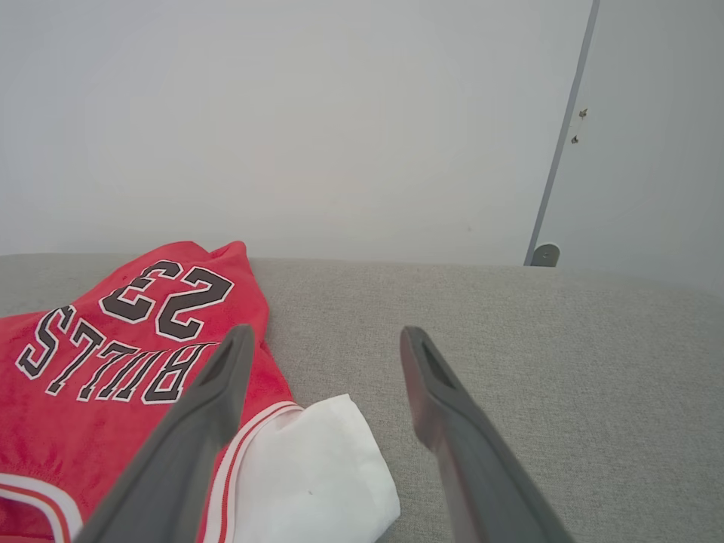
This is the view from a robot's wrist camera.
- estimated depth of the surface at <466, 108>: 54.1 centimetres
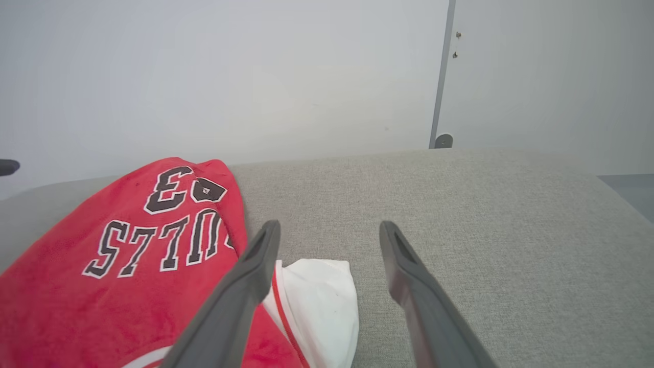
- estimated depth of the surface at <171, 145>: 61.0 centimetres
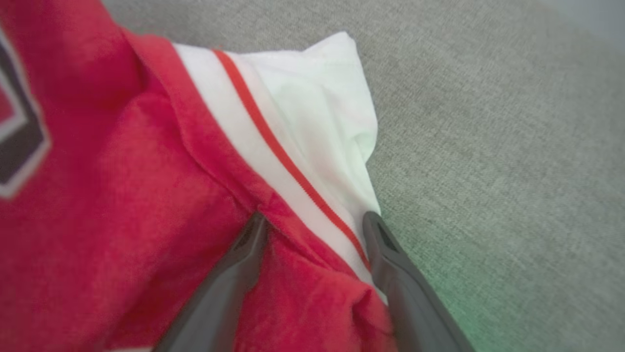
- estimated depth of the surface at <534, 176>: 8.7 centimetres
